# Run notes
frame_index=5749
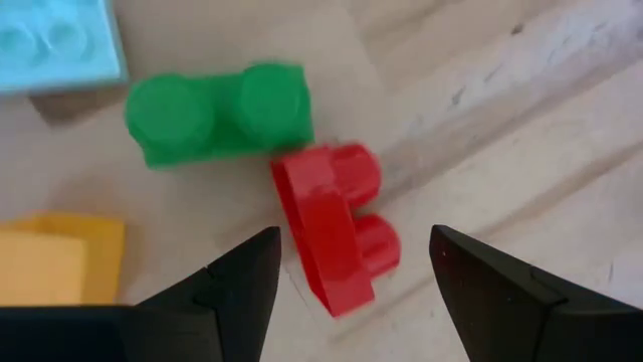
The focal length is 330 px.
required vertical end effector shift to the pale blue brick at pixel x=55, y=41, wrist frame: up 6.3 centimeters
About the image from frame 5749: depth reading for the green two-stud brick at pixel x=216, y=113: 10.7 centimeters
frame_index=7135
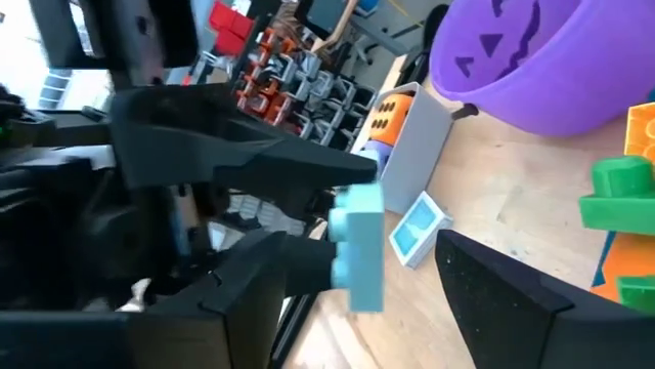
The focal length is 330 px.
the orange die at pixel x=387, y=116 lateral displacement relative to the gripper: right 8.1 centimeters
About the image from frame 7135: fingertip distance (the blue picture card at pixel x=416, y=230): 36.8 centimeters
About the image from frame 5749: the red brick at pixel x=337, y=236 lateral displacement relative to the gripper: left 0.5 centimeters
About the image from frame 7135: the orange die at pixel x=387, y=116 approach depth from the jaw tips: 43.7 centimeters
